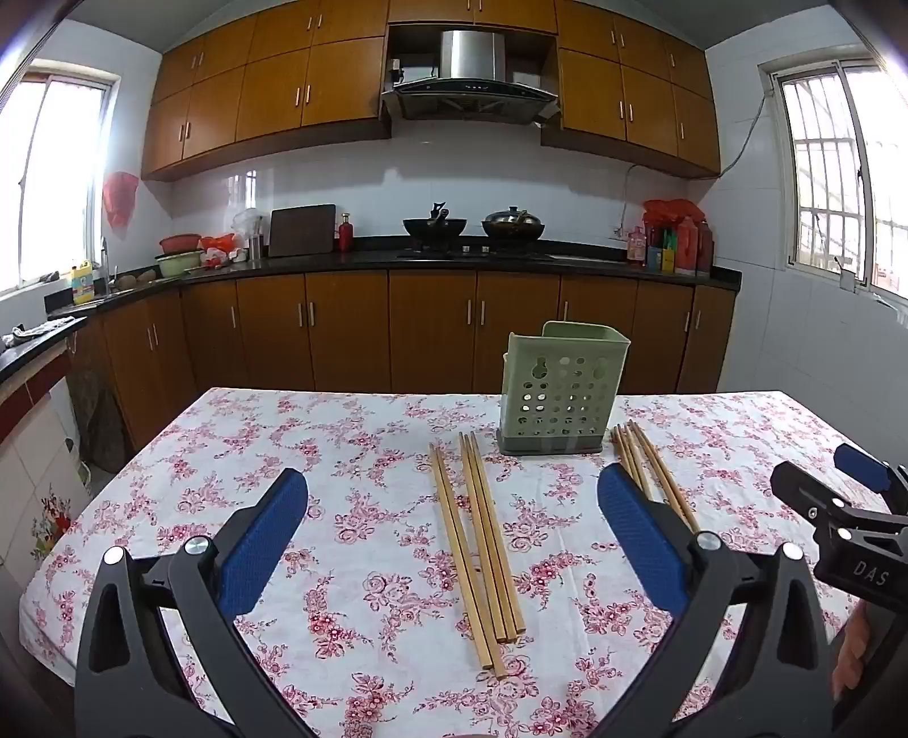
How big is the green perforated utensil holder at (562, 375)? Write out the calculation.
Real size ≈ 15.4 cm
Edges: (557, 453), (569, 322)
Apparent size = √((569 - 557)² + (453 - 322)²) = 132 px
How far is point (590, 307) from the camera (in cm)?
152.3
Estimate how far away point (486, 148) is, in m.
1.738
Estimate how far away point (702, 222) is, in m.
1.611
